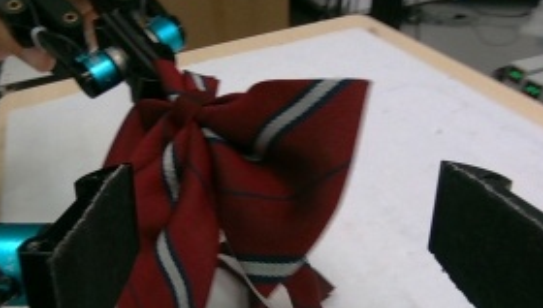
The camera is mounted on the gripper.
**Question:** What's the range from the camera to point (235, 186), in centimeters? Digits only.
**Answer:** 12.0

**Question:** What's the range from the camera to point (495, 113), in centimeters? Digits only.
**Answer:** 45.5

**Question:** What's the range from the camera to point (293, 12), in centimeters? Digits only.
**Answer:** 231.8

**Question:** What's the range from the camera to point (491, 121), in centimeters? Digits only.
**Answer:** 44.5

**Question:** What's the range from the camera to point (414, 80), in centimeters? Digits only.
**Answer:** 51.8

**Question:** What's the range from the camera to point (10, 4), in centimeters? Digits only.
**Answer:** 16.3

